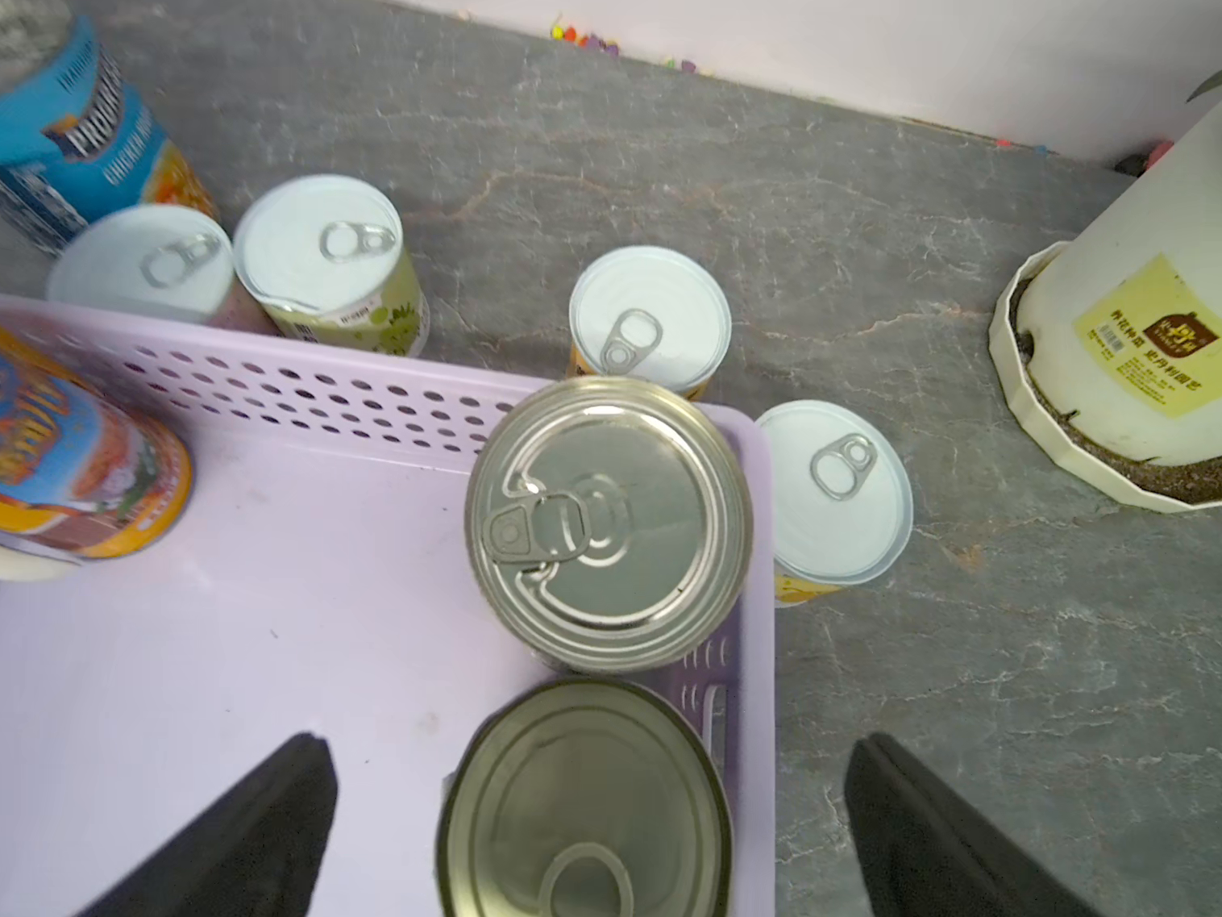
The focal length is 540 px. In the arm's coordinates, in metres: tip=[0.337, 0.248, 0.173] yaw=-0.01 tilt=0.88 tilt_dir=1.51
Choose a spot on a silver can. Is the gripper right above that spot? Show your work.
Silver can: pixel (583, 829)
Spot straight below the gripper: (576, 753)
Gap right in the picture ≈ 0.002 m
Gap up in the picture ≈ -0.016 m
Picture right, in the arm's axes = (cos(yaw), sin(yaw)) = (cos(-0.01), sin(-0.01)) = (1.000, -0.010)
Picture up, in the arm's axes = (-sin(yaw), cos(yaw)) = (0.010, 1.000)
Move = gap right × picture right + gap up × picture up = 0.002 × (1.000, -0.010) + (-0.016) × (0.010, 1.000) = (0.002, -0.016) m
Target = tip + move = (0.337, 0.248) + (0.002, -0.016) = (0.339, 0.232) m
Length of the move = √(0.002² + (-0.016)²) = 0.016 m
Lined up (within 0.02 m)? 0.016 < 0.02, so yes
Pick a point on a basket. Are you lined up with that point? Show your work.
Basket: pixel (186, 660)
Spot straight below the gripper: (576, 753)
Gap right in the picture ≈ -0.167 m
Gap up in the picture ≈ 0.027 m
Picture right, in the arm's axes = (cos(yaw), sin(yaw)) = (cos(-0.01), sin(-0.01)) = (1.000, -0.010)
Picture up, in the arm's axes = (-sin(yaw), cos(yaw)) = (0.010, 1.000)
Move = gap right × picture right + gap up × picture up = -0.167 × (1.000, -0.010) + 0.027 × (0.010, 1.000) = (-0.167, 0.029) m
Target = tip + move = (0.337, 0.248) + (-0.167, 0.029) = (0.170, 0.277) m
Length of the move = √((-0.167)² + 0.029²) = 0.169 m
Lined up (within 0.02 m)? 0.169 ≥ 0.02, so no
